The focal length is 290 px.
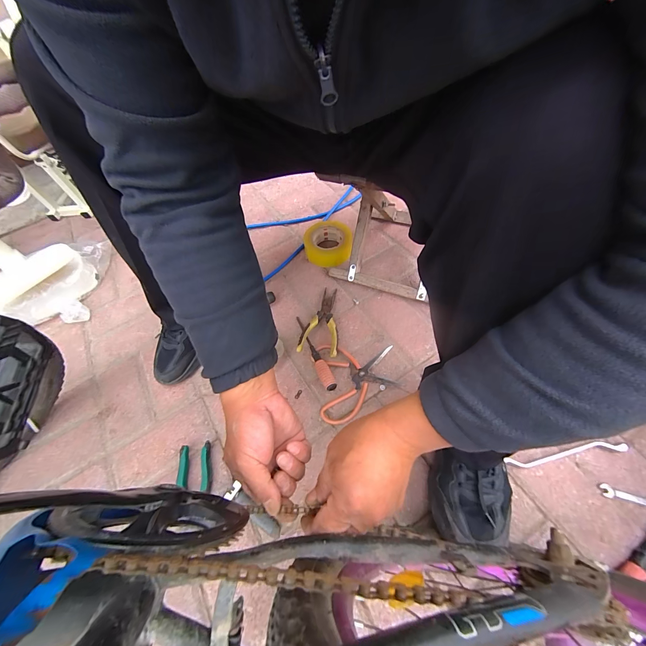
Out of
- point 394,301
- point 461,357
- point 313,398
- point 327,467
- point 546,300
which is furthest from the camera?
point 394,301

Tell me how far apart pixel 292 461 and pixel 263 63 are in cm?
34.7

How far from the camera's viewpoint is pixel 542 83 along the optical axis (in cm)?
15.0

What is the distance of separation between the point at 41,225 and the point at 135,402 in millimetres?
862

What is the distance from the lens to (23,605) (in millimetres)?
120

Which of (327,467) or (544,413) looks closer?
(544,413)

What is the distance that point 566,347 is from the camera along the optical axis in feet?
0.574

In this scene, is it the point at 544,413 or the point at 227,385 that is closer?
the point at 544,413

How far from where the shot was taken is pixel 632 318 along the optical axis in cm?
15.0

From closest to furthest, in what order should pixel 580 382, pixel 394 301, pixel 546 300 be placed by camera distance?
pixel 580 382, pixel 546 300, pixel 394 301

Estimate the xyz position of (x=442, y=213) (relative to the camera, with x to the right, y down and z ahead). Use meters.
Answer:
(0.091, -0.083, 0.216)

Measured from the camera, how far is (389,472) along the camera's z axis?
0.842 feet

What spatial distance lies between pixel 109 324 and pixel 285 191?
0.641 metres

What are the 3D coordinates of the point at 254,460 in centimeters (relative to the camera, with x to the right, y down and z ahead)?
(-7.0, 14.0, 29.0)

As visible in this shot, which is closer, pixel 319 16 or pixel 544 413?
pixel 319 16

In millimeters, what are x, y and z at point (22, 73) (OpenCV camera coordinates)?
(-315, -261, 299)

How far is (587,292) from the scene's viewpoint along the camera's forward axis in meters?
0.174

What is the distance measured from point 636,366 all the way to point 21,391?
0.350m

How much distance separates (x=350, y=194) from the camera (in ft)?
2.956

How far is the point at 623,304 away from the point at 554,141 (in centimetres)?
9.6

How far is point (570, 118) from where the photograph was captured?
0.484 feet

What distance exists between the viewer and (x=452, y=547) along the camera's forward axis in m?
0.234

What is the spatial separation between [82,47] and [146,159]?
2.72 inches
